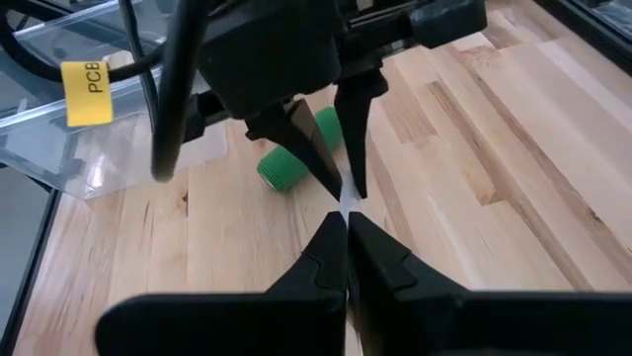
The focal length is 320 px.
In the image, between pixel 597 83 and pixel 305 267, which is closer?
pixel 305 267

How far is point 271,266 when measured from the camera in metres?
0.322

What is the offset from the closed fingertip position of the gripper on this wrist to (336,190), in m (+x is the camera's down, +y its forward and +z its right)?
(-0.010, 0.099, 0.003)

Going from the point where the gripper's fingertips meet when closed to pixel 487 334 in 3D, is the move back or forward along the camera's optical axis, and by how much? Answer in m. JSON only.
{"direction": "back", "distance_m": 0.073}

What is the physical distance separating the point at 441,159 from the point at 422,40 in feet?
0.750

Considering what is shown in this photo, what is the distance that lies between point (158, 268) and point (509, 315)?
0.373 meters

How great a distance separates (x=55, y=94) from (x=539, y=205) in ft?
1.997

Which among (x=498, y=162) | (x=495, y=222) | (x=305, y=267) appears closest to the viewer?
(x=305, y=267)

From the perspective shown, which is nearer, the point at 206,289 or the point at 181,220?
the point at 206,289

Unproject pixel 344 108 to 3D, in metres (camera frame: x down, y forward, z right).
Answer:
(-0.037, 0.174, 0.015)

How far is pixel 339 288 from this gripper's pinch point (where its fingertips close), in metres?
0.050

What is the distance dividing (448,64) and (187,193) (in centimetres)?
38.3

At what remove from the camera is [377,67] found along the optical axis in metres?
0.169

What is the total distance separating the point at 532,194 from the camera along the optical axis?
313 mm

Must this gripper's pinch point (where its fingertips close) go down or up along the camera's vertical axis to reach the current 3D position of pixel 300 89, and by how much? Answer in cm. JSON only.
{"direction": "up", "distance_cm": 5.3}

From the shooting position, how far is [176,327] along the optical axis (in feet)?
0.115

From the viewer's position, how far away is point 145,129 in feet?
1.141

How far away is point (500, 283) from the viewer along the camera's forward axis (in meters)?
0.274

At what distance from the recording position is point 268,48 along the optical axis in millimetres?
113

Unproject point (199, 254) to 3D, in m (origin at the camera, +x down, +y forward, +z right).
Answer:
(0.083, 0.345, -0.124)

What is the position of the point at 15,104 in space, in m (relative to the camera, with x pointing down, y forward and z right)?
(-0.089, 0.391, -0.368)

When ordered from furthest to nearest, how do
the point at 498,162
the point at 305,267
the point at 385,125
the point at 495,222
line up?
the point at 385,125 > the point at 498,162 > the point at 495,222 > the point at 305,267

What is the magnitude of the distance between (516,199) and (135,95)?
15.09 inches

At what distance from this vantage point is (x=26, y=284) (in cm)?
36.4

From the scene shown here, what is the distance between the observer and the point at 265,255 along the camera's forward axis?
0.330 metres

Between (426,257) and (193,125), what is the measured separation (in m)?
0.234

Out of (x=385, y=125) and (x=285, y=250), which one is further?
(x=385, y=125)
